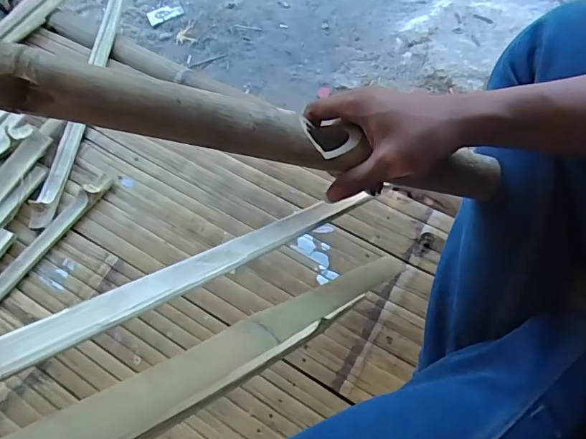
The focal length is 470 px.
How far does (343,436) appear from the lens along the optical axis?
344mm

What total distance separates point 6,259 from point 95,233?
11.7 cm

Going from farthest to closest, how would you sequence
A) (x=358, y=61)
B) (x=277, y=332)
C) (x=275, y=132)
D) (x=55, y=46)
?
(x=358, y=61), (x=55, y=46), (x=275, y=132), (x=277, y=332)

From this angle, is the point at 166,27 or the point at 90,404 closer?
the point at 90,404

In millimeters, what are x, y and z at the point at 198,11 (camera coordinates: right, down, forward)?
(-335, -739, 1689)

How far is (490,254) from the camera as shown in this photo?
42.5 centimetres

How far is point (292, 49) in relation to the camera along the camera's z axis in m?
1.576

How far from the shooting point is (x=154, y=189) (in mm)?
669

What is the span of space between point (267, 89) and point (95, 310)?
1.351m

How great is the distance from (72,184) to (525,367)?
62.0 cm

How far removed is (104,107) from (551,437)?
42.9cm

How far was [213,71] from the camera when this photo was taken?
1583mm

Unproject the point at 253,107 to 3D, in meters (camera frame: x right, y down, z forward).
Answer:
(-0.029, -0.084, 0.355)

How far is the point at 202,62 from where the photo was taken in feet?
5.231

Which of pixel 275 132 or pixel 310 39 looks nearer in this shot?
pixel 275 132

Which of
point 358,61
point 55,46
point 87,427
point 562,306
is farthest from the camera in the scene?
point 358,61

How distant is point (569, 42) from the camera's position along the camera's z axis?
1.324ft

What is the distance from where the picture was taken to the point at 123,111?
12.92 inches

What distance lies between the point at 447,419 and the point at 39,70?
37.6 cm

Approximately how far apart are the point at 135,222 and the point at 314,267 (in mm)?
255

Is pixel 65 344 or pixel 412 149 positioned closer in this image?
pixel 65 344

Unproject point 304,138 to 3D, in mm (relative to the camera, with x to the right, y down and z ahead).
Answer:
(9, -62, 362)

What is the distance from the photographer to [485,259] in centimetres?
42.3
